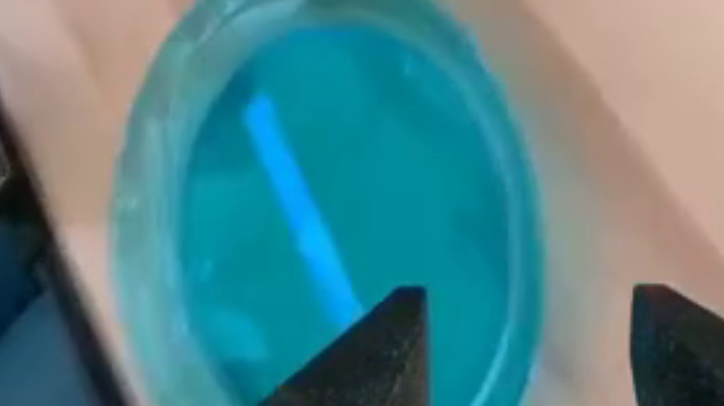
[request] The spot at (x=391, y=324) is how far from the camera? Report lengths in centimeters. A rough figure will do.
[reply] around 9 centimeters
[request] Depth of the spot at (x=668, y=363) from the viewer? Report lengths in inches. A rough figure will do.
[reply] around 3 inches
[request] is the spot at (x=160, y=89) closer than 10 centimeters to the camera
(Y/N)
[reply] N
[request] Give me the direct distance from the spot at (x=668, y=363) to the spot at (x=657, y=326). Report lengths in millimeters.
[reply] around 5 millimeters
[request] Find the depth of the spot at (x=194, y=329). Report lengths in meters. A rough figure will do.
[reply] around 0.28 meters
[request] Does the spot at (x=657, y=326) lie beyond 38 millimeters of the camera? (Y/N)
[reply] Y
